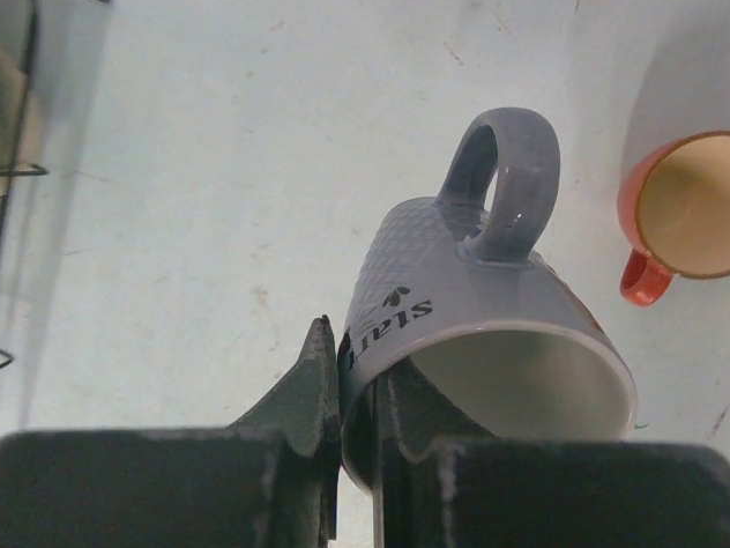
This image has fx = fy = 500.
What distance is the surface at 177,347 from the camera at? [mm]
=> 315
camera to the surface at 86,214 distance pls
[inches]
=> 11.9
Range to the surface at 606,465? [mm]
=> 33
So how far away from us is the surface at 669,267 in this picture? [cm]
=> 22.3
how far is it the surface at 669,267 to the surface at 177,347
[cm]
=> 27.7
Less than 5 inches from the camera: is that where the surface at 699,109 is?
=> no
